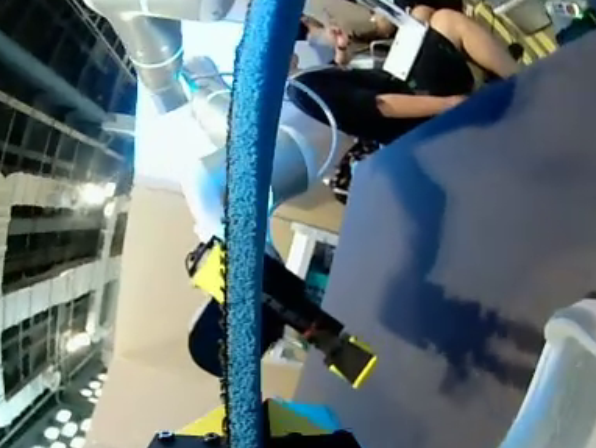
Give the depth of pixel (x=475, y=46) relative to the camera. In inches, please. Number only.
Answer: 38.0
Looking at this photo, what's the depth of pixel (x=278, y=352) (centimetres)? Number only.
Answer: 176.8
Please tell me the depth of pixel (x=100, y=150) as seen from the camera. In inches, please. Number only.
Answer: 236.7
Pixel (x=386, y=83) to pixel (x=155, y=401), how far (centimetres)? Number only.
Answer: 260.3
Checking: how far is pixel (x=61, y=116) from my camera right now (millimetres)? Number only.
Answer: 4656
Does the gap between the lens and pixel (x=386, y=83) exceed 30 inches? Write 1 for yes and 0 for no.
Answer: 1
